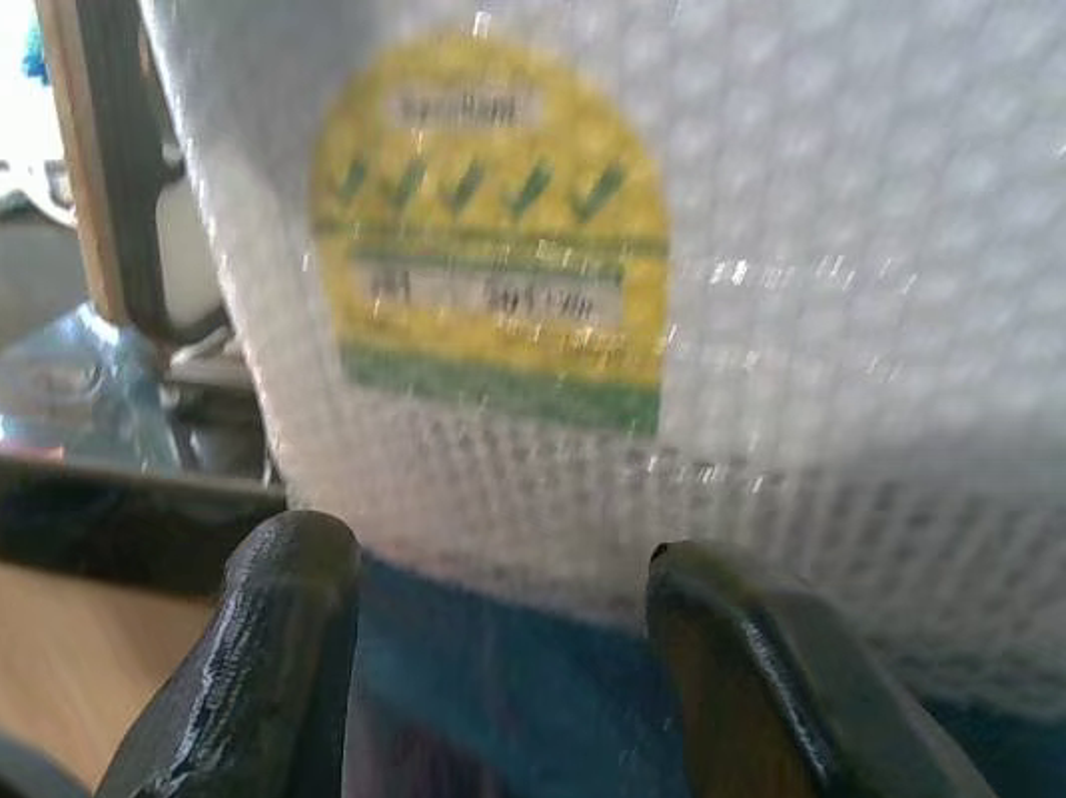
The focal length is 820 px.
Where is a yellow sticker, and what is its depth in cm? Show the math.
Location: (488, 222)
Edge pixels: (475, 396), (510, 38)
Span in the image = √((510 − 475)² + (396 − 38)²) = 360 px
Actual span ≈ 7.5 cm
Depth = focal length × actual span ÷ span in the image = 820 × 7.5 ÷ 360 = 17.1 cm
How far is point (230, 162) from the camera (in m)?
0.179
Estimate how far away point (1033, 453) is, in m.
0.152
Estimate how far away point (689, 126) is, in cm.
13.5
